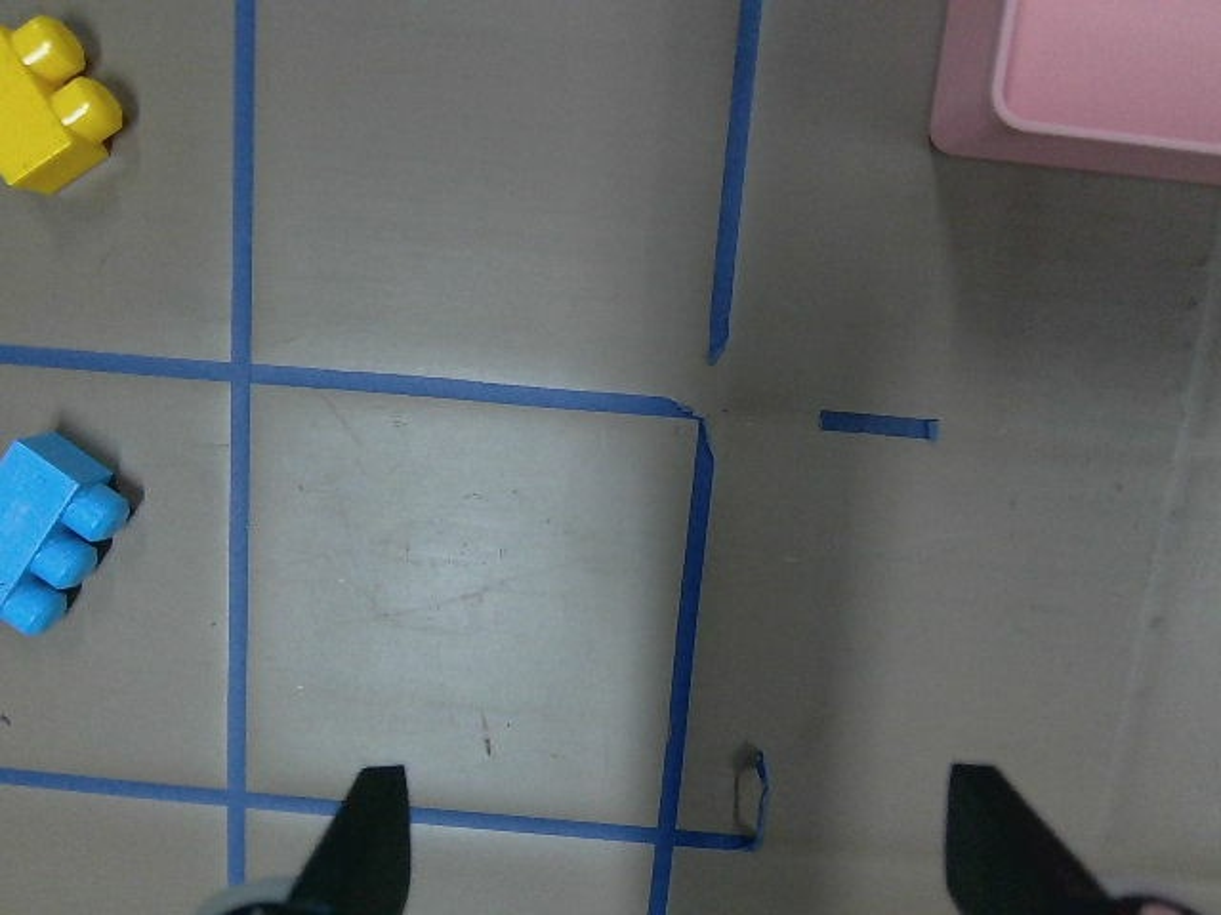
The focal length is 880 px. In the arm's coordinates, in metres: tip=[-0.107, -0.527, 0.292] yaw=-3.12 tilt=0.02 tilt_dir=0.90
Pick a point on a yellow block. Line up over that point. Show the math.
Yellow block: pixel (58, 119)
Where the gripper would land: (651, 496)
Error right in the image ≈ -0.268 m
Error up in the image ≈ 0.188 m
Image right, in the arm's axes = (cos(yaw), sin(yaw)) = (cos(-3.12), sin(-3.12)) = (-1.000, -0.022)
Image up, in the arm's axes = (-sin(yaw), cos(yaw)) = (0.022, -1.000)
Move = error right * image right + error up * image up = -0.268 * (-1.000, -0.022) + 0.188 * (0.022, -1.000) = (0.272, -0.182) m
Target = tip + move = (-0.107, -0.527) + (0.272, -0.182) = (0.165, -0.709) m
Length of the move = sqrt(0.272^2 + (-0.182)^2) = 0.327 m
Lined up before moving (within 0.02 m)? 0.327 >= 0.02, so no
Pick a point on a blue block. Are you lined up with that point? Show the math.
Blue block: pixel (62, 506)
Where the gripper would land: (651, 496)
Error right in the image ≈ -0.290 m
Error up in the image ≈ 0.007 m
Image right, in the arm's axes = (cos(yaw), sin(yaw)) = (cos(-3.12), sin(-3.12)) = (-1.000, -0.022)
Image up, in the arm's axes = (-sin(yaw), cos(yaw)) = (0.022, -1.000)
Move = error right * image right + error up * image up = -0.290 * (-1.000, -0.022) + 0.007 * (0.022, -1.000) = (0.290, -0.001) m
Target = tip + move = (-0.107, -0.527) + (0.290, -0.001) = (0.183, -0.528) m
Length of the move = sqrt(0.290^2 + (-0.001)^2) = 0.290 m
Lined up (within 0.02 m)? 0.290 >= 0.02, so no
